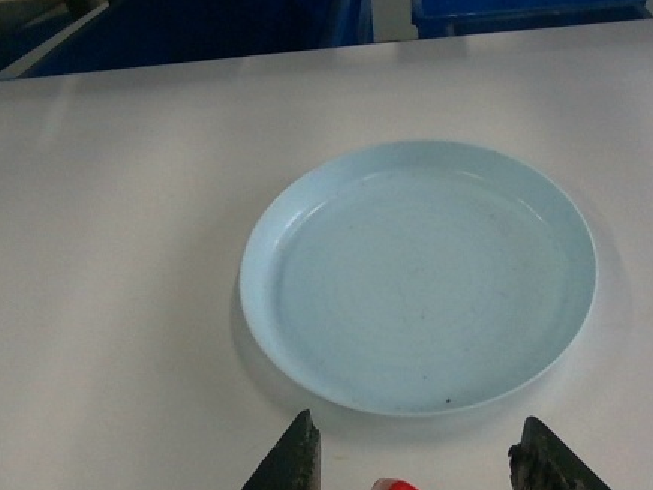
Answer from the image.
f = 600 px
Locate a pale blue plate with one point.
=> <420, 276>
